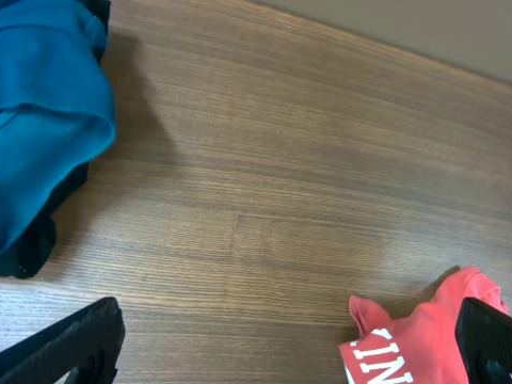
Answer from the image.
To bring the red cloth @ <404, 351> to the blue garment @ <26, 69>, should the robot move it toward the left or the right side of the image?
Answer: Left.
To land on the blue garment @ <26, 69>, should the red cloth @ <404, 351> move up or down on screen?
Answer: Up.
Would a 6 cm advance of the gripper push its fingertips past the spot where they're even with the red cloth @ <404, 351>?
Answer: No.
